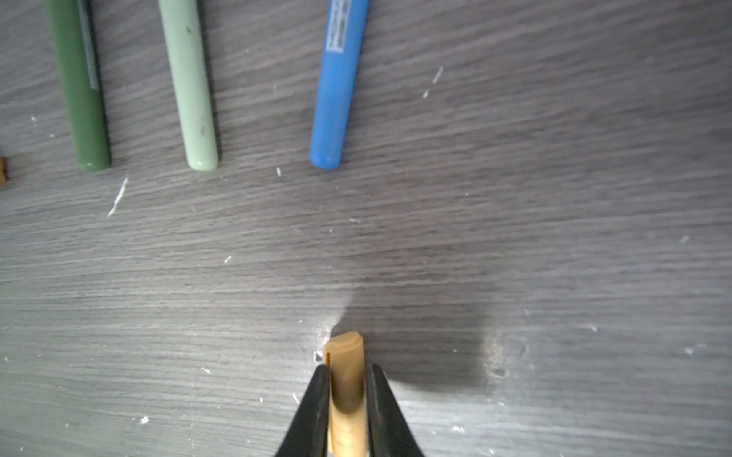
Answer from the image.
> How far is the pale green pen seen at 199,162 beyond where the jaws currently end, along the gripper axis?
3.5 cm.
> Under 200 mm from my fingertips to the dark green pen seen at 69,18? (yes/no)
Yes.
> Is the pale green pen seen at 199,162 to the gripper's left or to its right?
Left.
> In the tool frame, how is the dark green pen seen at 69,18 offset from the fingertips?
Left by 10.6 cm, up by 11.2 cm, forward by 6.2 cm.
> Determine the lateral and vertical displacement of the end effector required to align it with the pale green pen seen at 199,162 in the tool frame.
Left by 5.4 cm, up by 6.6 cm.
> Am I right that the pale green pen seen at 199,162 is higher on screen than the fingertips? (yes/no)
Yes.
